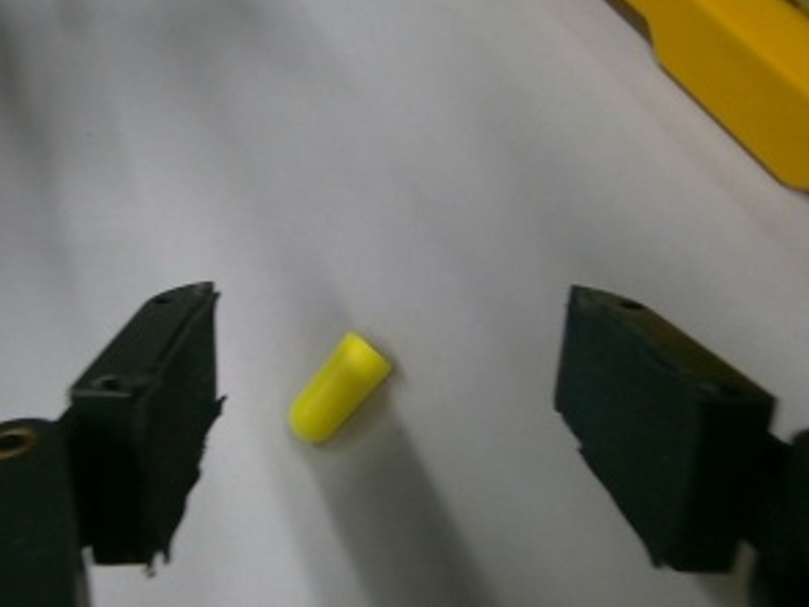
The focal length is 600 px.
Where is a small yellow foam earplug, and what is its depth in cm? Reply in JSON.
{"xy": [340, 389], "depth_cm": 12.8}
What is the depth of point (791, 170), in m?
0.136
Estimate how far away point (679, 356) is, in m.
0.071
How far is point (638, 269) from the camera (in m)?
0.139
